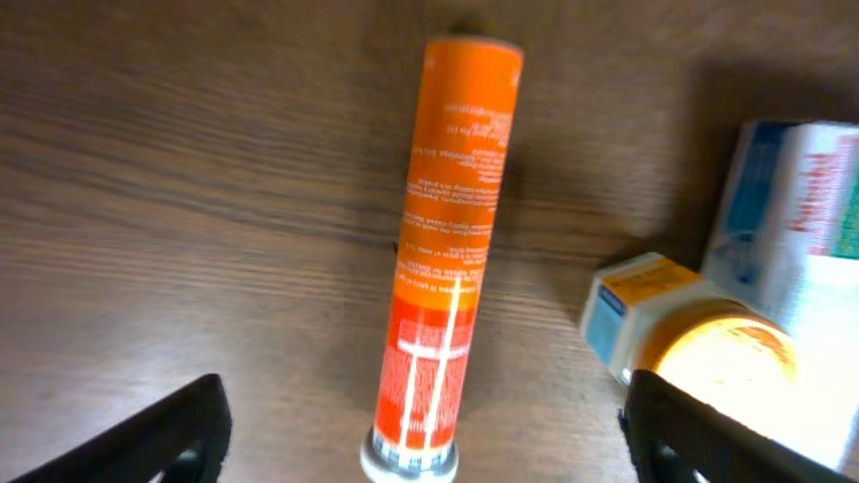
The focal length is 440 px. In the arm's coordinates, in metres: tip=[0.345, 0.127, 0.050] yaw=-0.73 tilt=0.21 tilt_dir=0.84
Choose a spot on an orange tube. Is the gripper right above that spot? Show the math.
Orange tube: pixel (473, 65)
Going straight down, the gripper lands at: (427, 333)
Offset right in the image: about 0.010 m
Offset up in the image: about 0.072 m
Image right, in the arm's axes = (cos(yaw), sin(yaw)) = (cos(-0.73), sin(-0.73)) = (0.745, -0.667)
Image up, in the arm's axes = (-sin(yaw), cos(yaw)) = (0.667, 0.745)
Move = offset right * image right + offset up * image up = 0.010 * (0.745, -0.667) + 0.072 * (0.667, 0.745) = (0.055, 0.047) m
Goal = tip + move = (0.345, 0.127) + (0.055, 0.047) = (0.400, 0.174) m
Length of the move = sqrt(0.055^2 + 0.047^2) = 0.072 m
Lined up (within 0.02 m)? 0.072 >= 0.02, so no
